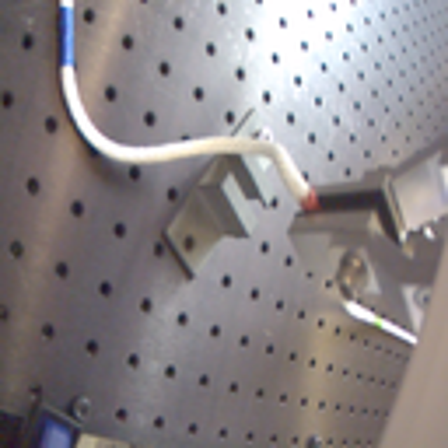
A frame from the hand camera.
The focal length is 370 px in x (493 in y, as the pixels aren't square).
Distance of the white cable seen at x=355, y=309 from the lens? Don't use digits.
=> Thirty-one centimetres
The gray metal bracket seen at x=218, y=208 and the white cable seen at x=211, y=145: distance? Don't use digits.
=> Four centimetres
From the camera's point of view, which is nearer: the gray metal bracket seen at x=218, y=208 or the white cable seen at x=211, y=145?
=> The white cable
